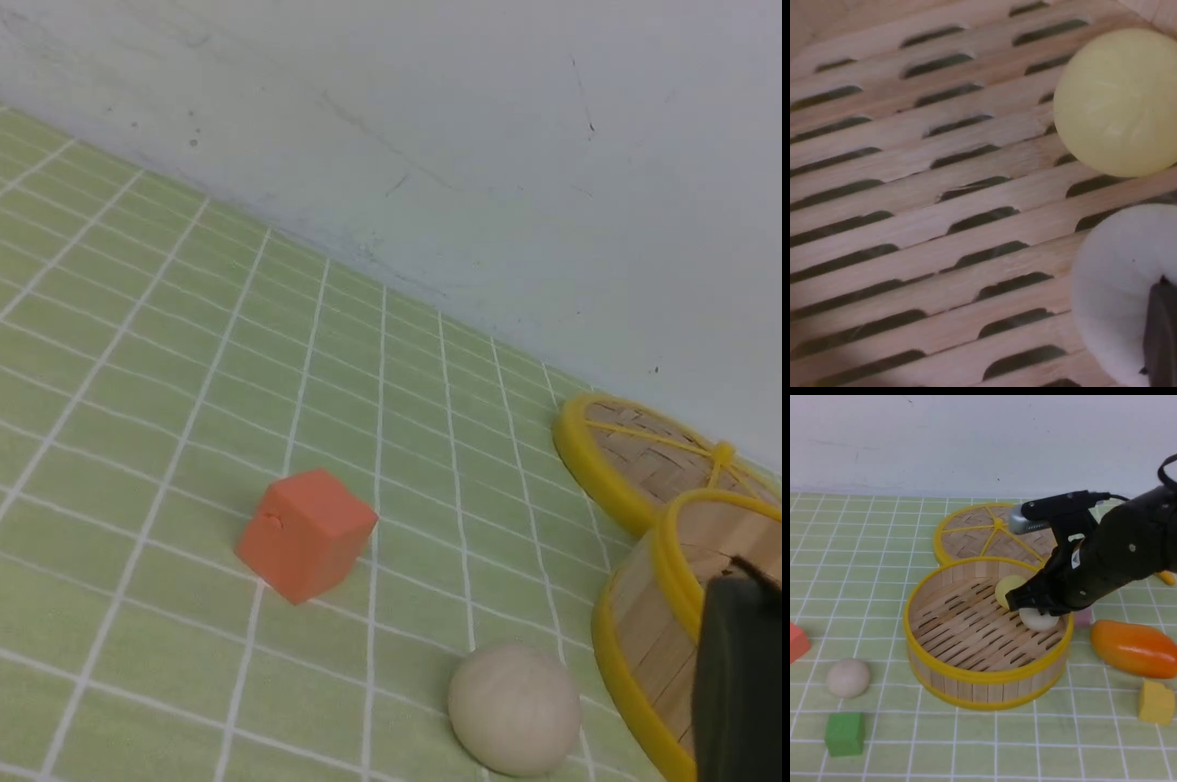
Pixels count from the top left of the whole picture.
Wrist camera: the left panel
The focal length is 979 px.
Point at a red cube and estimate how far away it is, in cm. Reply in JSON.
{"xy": [307, 535], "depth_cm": 37.9}
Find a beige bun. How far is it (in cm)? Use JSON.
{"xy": [516, 709], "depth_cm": 35.6}
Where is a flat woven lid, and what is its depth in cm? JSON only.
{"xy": [646, 455], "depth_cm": 68.4}
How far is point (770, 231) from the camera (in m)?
0.805
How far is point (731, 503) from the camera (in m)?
0.565
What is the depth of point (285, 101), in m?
0.724
